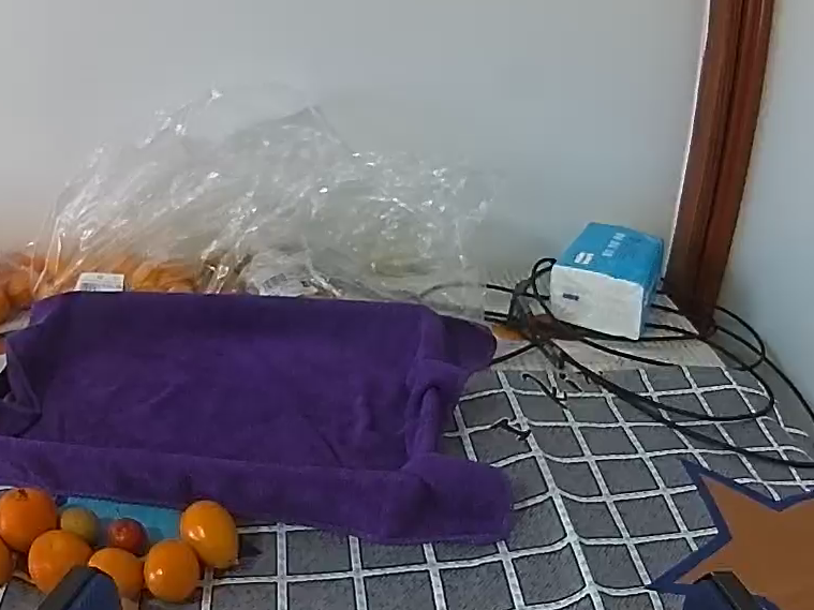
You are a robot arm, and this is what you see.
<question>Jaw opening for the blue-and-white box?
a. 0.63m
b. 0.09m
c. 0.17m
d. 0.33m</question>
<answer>b. 0.09m</answer>
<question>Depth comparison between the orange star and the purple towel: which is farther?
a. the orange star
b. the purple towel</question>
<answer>b. the purple towel</answer>
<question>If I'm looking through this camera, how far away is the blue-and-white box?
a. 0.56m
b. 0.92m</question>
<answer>a. 0.56m</answer>
